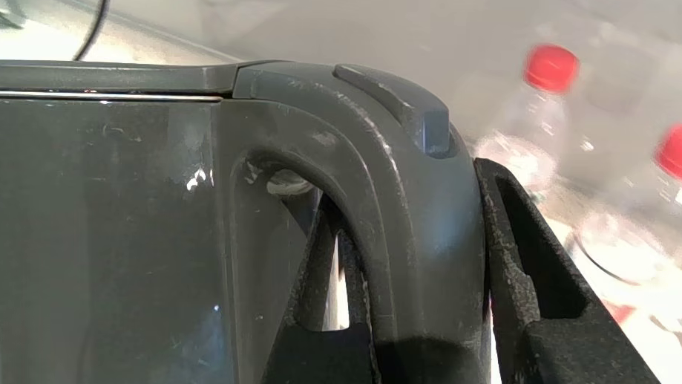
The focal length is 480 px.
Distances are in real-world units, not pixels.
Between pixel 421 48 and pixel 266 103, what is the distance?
1.223 feet

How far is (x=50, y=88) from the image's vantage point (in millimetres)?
132

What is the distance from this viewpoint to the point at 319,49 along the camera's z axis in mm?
506

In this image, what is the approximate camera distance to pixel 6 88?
0.135 m

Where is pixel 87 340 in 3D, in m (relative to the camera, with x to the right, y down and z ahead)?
(-0.074, 0.044, 0.147)

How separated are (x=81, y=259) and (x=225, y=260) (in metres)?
0.044

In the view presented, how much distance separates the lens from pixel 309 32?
19.63 inches

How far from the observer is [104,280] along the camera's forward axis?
14.1cm

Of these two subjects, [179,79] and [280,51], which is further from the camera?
[280,51]

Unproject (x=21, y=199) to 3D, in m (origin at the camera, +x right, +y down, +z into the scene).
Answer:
(-0.088, 0.002, 0.141)

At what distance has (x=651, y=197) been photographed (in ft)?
0.907

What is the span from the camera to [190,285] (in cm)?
13.5

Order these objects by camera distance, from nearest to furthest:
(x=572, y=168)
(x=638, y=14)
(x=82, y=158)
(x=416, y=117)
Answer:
(x=416, y=117), (x=82, y=158), (x=638, y=14), (x=572, y=168)

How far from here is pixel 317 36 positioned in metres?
0.497

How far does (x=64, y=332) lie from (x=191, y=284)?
46mm

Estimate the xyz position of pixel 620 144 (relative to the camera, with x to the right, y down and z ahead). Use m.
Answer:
(0.264, -0.045, 0.426)

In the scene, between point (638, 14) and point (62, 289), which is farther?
point (638, 14)

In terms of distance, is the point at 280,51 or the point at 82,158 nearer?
the point at 82,158

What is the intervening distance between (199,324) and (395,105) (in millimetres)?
83

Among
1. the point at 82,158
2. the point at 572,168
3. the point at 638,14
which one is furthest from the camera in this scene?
the point at 572,168

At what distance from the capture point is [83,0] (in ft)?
1.972

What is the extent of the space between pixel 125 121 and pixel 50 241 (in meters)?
0.044

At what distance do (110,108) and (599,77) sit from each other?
0.401 m
